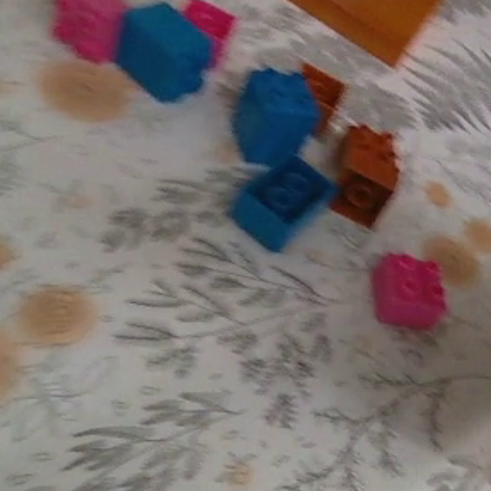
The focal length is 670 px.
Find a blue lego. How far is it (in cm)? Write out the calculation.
Pixel: (166, 53)
Opposite edges: (136, 82), (187, 21)
Apparent size = sqrt((187 - 136)**2 + (82 - 21)**2) = 80 px
True size ~ 4.3 cm
Depth = focal length * true size / apparent size = 670 * 4.3 / 80 = 36.0 cm
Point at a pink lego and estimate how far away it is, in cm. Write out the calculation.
Pixel: (408, 287)
Opposite edges: (374, 291), (444, 291)
Apparent size = 444 - 374 = 70 px
True size ~ 3.5 cm
Depth = focal length * true size / apparent size = 670 * 3.5 / 70 = 33.5 cm
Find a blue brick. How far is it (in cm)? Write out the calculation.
Pixel: (275, 120)
Opposite edges: (236, 111), (317, 125)
Apparent size = sqrt((317 - 236)**2 + (125 - 111)**2) = 82 px
True size ~ 4.5 cm
Depth = focal length * true size / apparent size = 670 * 4.5 / 82 = 36.8 cm
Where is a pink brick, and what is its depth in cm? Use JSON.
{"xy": [207, 17], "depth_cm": 38.4}
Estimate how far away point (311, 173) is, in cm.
34.7
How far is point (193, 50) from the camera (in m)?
0.35
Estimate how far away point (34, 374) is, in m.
0.25
